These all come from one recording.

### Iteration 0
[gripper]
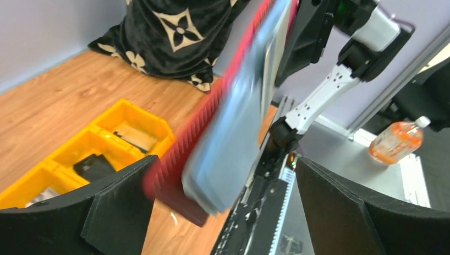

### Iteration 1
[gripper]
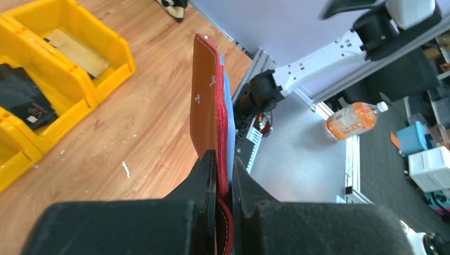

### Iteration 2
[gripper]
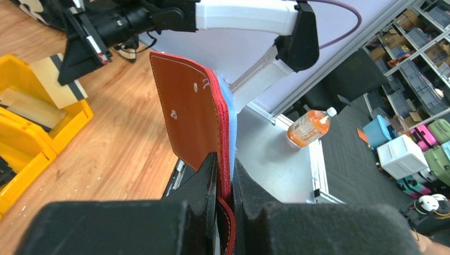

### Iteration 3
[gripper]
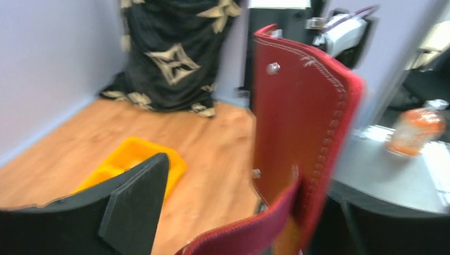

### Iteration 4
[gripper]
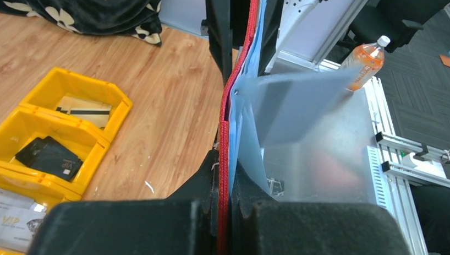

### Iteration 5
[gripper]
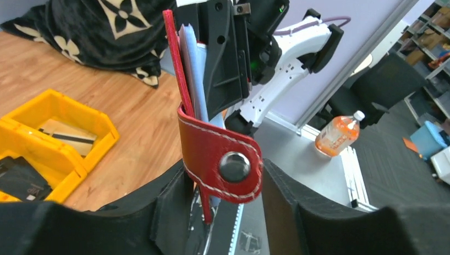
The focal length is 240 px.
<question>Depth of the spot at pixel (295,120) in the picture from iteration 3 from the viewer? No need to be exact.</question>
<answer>11 cm.</answer>
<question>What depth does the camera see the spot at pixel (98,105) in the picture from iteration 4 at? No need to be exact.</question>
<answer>59 cm.</answer>
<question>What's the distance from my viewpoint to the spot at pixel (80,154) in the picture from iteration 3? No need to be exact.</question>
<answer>72 cm.</answer>
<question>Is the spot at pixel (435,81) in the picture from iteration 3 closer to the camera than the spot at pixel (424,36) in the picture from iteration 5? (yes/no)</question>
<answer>Yes.</answer>
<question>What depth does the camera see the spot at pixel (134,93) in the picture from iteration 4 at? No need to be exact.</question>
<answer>64 cm.</answer>
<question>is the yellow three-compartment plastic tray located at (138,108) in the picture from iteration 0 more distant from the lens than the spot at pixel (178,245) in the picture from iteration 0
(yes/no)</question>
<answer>Yes.</answer>
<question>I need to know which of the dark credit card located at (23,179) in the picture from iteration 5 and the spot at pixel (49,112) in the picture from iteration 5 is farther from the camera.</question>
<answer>The spot at pixel (49,112) in the picture from iteration 5.</answer>
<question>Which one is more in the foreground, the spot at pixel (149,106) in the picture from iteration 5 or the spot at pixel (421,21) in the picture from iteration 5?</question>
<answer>The spot at pixel (149,106) in the picture from iteration 5.</answer>
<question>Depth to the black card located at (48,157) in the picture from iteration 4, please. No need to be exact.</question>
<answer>49 cm.</answer>
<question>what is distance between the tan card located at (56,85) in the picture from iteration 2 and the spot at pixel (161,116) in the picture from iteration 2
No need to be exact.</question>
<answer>29 cm.</answer>
